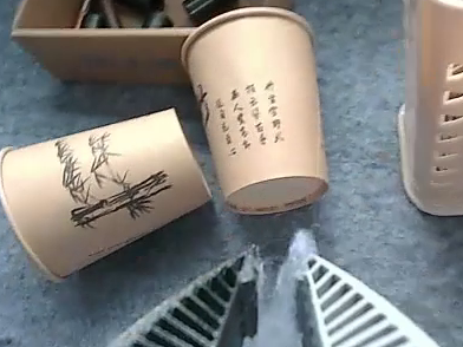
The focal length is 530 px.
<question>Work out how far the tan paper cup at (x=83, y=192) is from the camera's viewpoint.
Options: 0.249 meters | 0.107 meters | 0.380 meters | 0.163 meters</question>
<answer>0.249 meters</answer>
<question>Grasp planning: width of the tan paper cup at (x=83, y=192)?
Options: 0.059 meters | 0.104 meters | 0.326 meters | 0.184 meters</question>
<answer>0.059 meters</answer>
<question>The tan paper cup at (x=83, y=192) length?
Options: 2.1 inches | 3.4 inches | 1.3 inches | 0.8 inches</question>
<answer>3.4 inches</answer>
